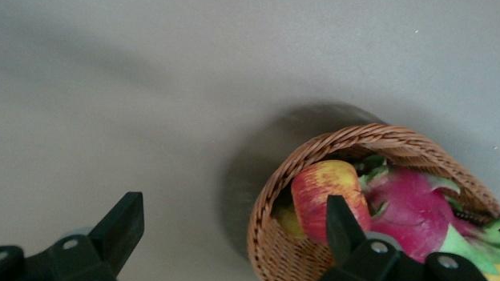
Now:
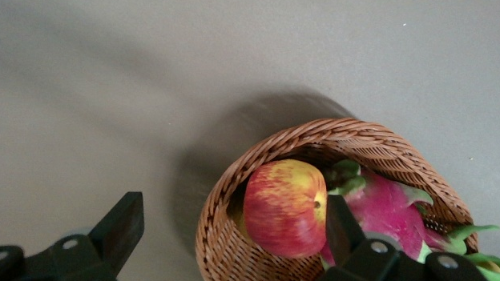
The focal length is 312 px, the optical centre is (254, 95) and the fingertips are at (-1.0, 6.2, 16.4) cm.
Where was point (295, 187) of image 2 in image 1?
[345, 187]
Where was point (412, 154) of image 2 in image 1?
[434, 150]
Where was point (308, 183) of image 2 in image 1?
[353, 180]
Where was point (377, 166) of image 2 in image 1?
[404, 163]
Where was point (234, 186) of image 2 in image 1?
[277, 192]
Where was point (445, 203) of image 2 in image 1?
[472, 193]
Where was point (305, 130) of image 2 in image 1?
[335, 138]
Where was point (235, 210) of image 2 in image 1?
[277, 213]
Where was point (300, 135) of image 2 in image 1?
[331, 143]
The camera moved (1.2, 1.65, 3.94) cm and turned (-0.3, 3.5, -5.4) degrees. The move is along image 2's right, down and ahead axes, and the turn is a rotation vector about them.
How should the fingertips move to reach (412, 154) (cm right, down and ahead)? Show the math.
Match in image 1: (434, 150)
Lens distortion: small
Without the rotation = (434, 150) rotated by (0.3, -3.5, 5.4) degrees = (404, 162)
Parallax in x = 404 - 412 = -8 px, too small to triangulate
Depth by eye: about 29.2 cm
Right of the camera = (x - centre x) * depth / focal length = (412 - 254) * 29.2 / 312 = 14.8 cm
Down from the camera = (y - centre y) * depth / focal length = (154 - 95) * 29.2 / 312 = 5.5 cm
Offset = (right, down, depth) - fingertips = (14.8, 5.5, 29.2) - (-1.0, 6.2, 16.4) = (15.8, -0.7, 12.8) cm
Between the fingers? no
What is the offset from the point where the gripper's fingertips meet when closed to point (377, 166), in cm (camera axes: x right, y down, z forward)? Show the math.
Match in image 1: (404, 163)
Lens distortion: small
Without the rotation = (404, 163) rotated by (0.3, -3.5, 5.4) degrees = (374, 172)
Parallax in y = 172 - 166 = 6 px, too small to triangulate
Depth by eye: about 33.6 cm
Right of the camera: about 13.3 cm
Down from the camera: about 7.8 cm
Offset = (right, down, depth) - fingertips = (13.3, 7.8, 33.6) - (-1.0, 6.2, 16.4) = (14.3, 1.6, 17.2) cm
Between the fingers? no
